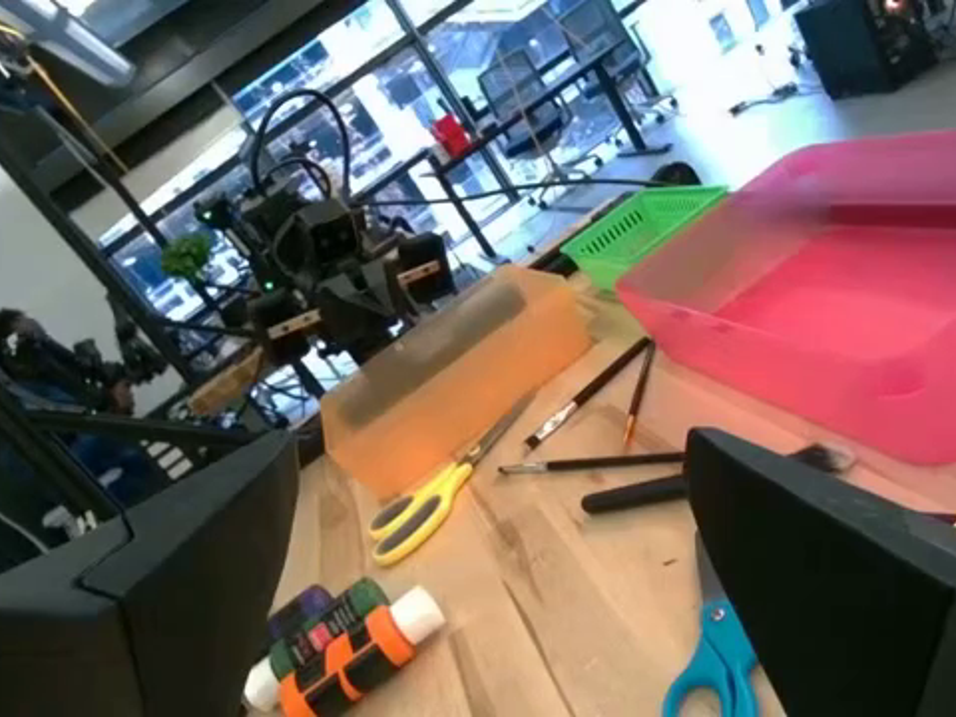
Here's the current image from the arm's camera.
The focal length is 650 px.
Approaching the white cap seen at [415, 610] to sweep it over to the blue scissors seen at [723, 658]: come at it from the left or right, in camera terms? Left
To push the blue scissors seen at [723, 658] closer to the white cap seen at [415, 610], which way in the camera image should the gripper shove it, right or left? Left
